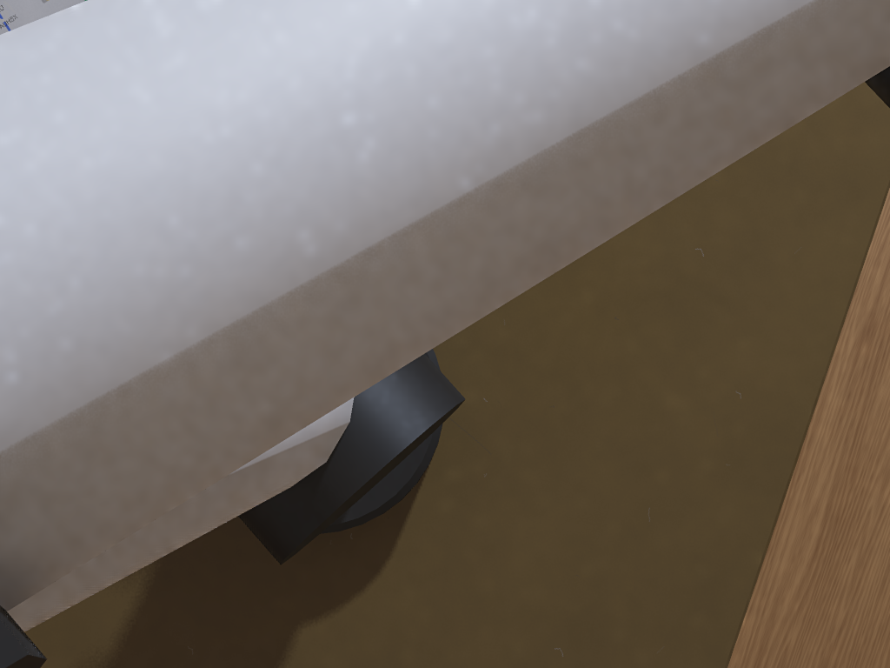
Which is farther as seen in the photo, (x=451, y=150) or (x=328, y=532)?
(x=328, y=532)

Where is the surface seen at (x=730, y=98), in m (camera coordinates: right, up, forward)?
(0.056, 0.046, 0.273)

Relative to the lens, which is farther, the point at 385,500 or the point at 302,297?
the point at 385,500

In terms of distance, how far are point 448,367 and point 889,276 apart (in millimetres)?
813

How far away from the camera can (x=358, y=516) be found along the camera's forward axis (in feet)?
2.458

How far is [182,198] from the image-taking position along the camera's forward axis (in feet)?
0.674

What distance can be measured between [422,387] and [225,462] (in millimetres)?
359

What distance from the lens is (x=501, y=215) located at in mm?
242

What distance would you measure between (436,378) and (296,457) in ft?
0.391

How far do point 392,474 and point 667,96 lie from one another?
1.679 ft

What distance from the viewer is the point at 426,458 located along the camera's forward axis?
2.475 ft

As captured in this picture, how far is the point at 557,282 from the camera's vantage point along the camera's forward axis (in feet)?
2.622

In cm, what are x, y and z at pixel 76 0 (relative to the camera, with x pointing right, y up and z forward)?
(-19.2, 17.4, 72.4)

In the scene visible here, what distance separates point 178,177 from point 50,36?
3.6 cm

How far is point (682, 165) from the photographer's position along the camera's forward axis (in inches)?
10.85

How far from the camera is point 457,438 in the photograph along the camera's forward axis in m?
0.789

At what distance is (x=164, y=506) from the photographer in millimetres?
227

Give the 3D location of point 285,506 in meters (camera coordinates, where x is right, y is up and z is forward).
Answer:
(-0.066, -0.071, 0.571)

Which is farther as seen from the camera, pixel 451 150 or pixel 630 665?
pixel 630 665

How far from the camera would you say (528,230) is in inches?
9.79

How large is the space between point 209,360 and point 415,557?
23.00 inches
